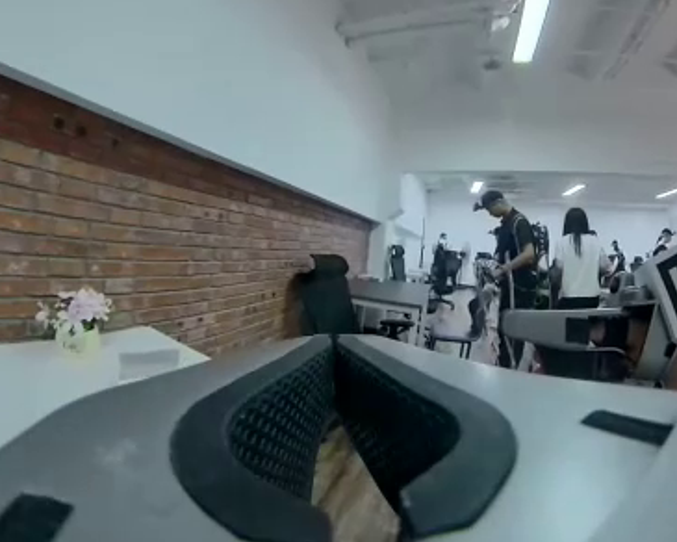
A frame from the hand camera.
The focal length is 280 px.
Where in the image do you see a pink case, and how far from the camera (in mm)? There isn't a pink case in this view.
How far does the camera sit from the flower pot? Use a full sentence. The range from the camera to the flower pot is 538 millimetres.
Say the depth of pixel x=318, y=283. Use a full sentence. From the lens, pixel x=318, y=283 is about 1883 millimetres away.
